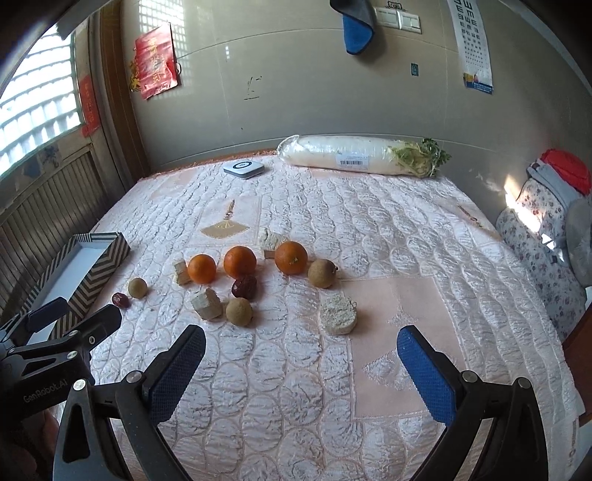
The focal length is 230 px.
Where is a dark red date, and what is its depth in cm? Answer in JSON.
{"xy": [245, 286], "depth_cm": 21.0}
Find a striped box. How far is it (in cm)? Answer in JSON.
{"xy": [118, 251], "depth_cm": 27.0}
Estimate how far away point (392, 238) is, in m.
0.259
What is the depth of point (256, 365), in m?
0.167
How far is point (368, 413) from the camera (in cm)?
13.0
